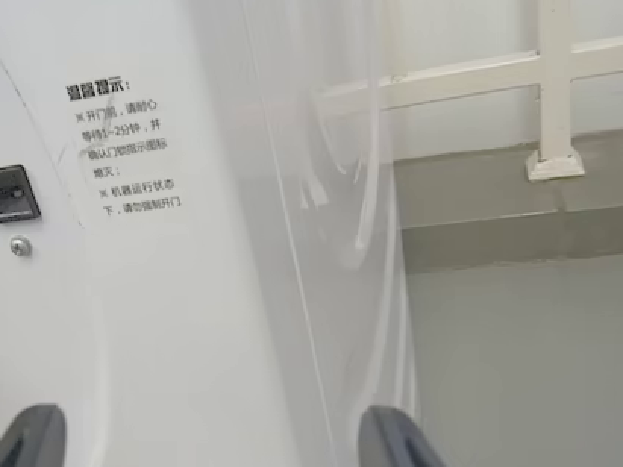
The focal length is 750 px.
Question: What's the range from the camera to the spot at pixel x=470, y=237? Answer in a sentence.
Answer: The spot at pixel x=470, y=237 is at a depth of 967 mm.

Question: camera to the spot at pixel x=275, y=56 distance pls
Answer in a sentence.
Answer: From where the picture was taken, the spot at pixel x=275, y=56 is about 289 mm away.

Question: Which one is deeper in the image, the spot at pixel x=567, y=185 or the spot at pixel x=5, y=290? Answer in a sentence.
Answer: Comparing the spot at pixel x=567, y=185 and the spot at pixel x=5, y=290, the more distant object is the spot at pixel x=567, y=185.

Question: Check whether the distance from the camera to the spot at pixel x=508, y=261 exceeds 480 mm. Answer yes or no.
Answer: yes

